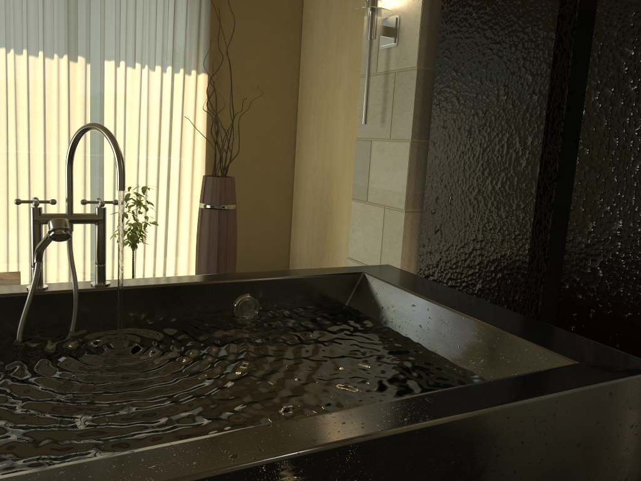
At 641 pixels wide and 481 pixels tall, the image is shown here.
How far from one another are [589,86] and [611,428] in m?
1.02

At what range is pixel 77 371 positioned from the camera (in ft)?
4.26

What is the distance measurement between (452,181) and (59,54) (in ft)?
8.29

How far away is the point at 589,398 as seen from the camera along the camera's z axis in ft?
3.62

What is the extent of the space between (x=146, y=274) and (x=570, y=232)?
2.85m

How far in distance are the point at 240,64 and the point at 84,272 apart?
5.77ft

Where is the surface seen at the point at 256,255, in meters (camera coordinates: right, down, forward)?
(-0.48, 0.18, 4.20)

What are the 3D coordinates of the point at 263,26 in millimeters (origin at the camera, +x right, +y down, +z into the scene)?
(-406, -1456, 3935)

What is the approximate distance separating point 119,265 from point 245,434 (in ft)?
2.40

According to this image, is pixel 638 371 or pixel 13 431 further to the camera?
pixel 638 371

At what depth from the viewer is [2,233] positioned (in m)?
3.36

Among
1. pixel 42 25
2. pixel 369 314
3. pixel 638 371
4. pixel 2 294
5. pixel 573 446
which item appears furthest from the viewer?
pixel 42 25

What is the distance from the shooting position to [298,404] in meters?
1.19

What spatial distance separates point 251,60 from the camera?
394 cm

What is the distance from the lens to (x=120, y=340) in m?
1.44

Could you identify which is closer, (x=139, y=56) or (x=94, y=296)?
(x=94, y=296)

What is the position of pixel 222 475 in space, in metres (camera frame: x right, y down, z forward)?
(-0.13, 0.33, 0.74)

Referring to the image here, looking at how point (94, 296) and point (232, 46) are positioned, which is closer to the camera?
point (94, 296)

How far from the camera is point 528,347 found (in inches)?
52.5

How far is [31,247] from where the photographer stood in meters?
1.50

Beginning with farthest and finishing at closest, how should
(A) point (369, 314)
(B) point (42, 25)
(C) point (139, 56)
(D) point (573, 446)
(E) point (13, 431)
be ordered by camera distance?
(C) point (139, 56) > (B) point (42, 25) > (A) point (369, 314) > (D) point (573, 446) > (E) point (13, 431)

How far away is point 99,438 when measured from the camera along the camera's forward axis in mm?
1015

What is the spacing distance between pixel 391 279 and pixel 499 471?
94cm
